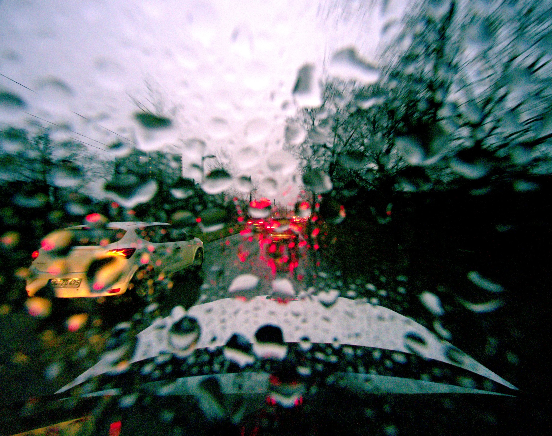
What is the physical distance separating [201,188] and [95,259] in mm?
39317

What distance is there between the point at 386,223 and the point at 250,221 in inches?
629

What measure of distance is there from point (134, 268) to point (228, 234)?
48.7ft

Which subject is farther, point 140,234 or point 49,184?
point 49,184

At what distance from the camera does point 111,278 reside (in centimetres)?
320

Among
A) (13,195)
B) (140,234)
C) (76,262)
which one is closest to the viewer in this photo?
(76,262)

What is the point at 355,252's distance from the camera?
23.2ft

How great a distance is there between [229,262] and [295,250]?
4.23 m

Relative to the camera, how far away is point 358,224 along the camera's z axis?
11.6m

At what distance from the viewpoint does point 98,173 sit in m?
29.8

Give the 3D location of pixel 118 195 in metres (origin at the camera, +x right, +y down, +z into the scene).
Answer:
(-25.75, -3.40, 33.03)

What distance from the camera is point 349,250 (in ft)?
25.2

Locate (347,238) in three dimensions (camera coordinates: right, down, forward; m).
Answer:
(3.33, 1.04, 10.24)

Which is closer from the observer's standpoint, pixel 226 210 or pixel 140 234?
pixel 140 234

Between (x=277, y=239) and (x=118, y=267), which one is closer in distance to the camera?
(x=118, y=267)

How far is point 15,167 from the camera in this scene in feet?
67.3

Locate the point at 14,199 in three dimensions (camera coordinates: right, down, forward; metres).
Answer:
(-26.15, -1.66, 20.32)

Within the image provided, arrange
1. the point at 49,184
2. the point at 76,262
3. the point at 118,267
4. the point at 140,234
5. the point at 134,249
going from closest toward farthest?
the point at 76,262
the point at 118,267
the point at 134,249
the point at 140,234
the point at 49,184

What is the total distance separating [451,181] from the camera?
818cm

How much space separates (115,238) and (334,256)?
243 inches

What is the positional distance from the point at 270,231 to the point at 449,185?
7.88 m

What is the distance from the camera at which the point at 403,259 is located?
5.09 metres

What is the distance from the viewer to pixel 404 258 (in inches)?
203
